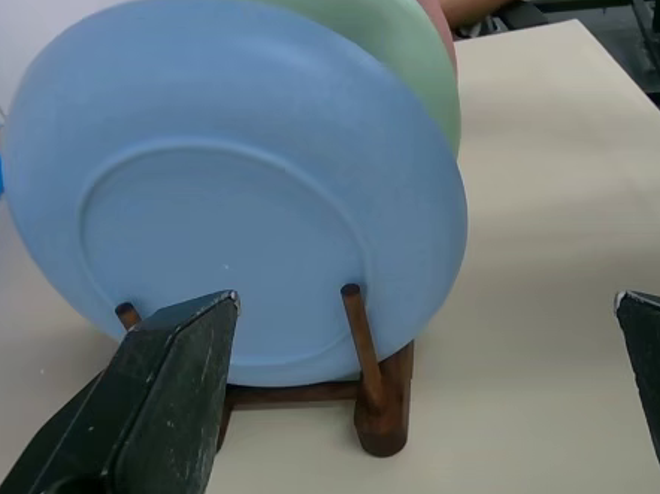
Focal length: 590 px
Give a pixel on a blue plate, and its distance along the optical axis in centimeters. (x=230, y=193), 21.0 centimeters
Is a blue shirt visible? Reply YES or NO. NO
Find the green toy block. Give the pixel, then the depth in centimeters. I don't see a green toy block.
